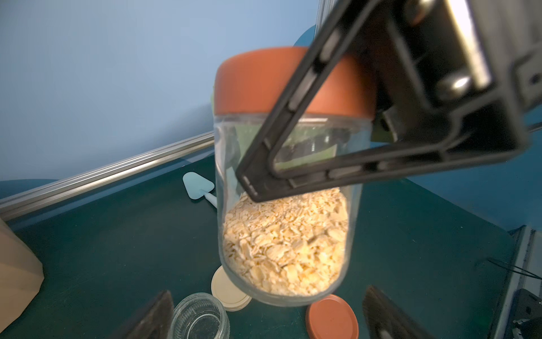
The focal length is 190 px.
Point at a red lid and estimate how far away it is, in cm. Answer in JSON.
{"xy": [330, 318], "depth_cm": 31.2}
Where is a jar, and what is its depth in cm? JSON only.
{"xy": [284, 240], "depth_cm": 8.7}
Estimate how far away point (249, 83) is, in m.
0.07
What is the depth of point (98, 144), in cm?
42.8
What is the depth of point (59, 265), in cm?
35.4
